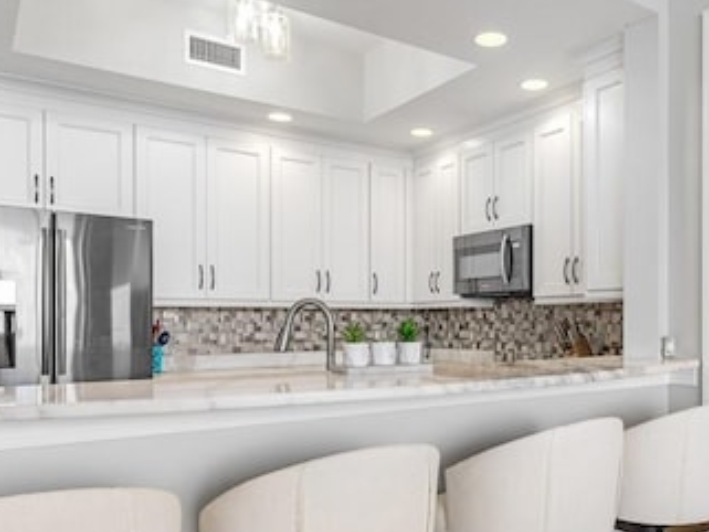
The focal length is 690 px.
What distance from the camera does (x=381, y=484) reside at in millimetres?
1476

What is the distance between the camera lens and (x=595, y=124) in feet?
10.5

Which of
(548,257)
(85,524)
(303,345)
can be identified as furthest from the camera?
(303,345)

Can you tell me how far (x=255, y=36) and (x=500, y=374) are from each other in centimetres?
206

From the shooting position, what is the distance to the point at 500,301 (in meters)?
4.59

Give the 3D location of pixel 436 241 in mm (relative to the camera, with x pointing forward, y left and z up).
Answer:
(4835, -586, 165)

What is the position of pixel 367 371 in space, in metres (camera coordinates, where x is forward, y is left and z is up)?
(2.22, -0.05, -0.34)

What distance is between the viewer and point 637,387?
2.55m

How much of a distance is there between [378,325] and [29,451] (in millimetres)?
3776

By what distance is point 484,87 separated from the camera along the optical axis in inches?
146

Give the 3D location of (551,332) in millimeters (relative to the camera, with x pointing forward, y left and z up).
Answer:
(4220, -1249, -419)

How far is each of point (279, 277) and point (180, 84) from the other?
1.27 m

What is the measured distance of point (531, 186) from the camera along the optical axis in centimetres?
397

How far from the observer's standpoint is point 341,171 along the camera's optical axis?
492 cm

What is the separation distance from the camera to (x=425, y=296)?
4.94 metres

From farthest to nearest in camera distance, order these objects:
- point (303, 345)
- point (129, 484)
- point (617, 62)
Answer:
point (303, 345) → point (617, 62) → point (129, 484)

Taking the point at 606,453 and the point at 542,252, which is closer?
the point at 606,453

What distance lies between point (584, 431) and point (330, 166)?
3.41 m

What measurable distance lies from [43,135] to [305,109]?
54.1 inches

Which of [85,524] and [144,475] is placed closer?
[85,524]

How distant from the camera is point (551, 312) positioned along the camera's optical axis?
13.9 feet

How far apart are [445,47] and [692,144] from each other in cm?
119

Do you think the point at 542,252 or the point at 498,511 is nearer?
the point at 498,511
